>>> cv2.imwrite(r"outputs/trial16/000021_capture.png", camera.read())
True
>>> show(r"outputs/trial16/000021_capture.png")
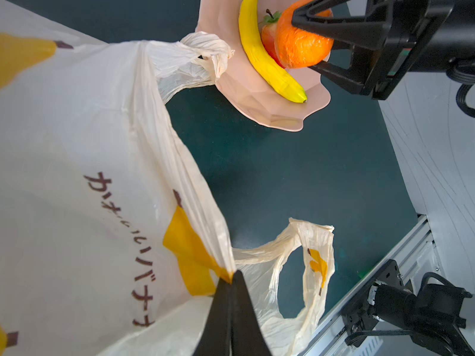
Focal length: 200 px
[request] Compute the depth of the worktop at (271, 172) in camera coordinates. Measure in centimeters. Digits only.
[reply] 34.9
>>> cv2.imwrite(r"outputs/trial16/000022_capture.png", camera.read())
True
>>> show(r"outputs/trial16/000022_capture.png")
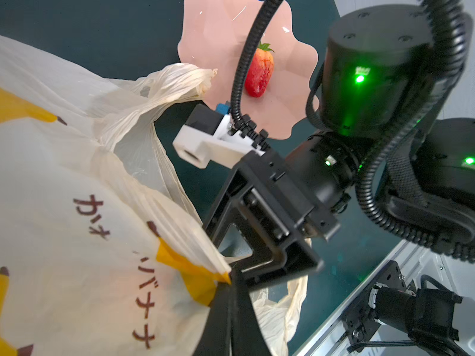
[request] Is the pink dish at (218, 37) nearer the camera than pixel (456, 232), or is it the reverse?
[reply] pixel (456, 232)
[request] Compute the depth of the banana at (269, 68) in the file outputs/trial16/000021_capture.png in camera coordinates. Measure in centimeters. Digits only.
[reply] 33.2
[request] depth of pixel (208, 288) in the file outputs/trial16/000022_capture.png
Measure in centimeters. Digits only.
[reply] 9.9
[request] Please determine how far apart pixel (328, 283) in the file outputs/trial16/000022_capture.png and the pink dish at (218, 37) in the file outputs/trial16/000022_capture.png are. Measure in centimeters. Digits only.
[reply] 45.3
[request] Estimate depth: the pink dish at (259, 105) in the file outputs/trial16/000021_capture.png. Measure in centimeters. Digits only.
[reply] 33.4
